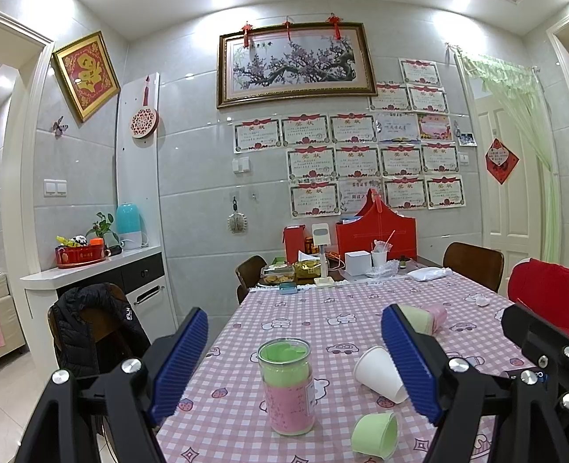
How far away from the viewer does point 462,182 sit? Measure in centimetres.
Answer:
Approximately 144.1 centimetres.
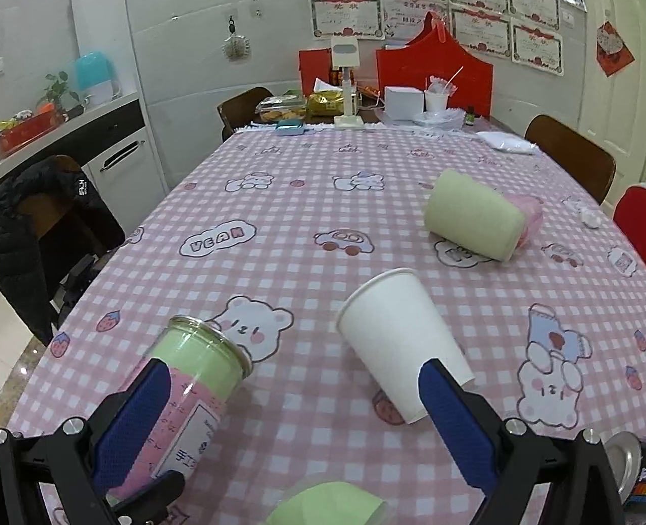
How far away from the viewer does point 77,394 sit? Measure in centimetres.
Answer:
Approximately 19.4 centimetres.
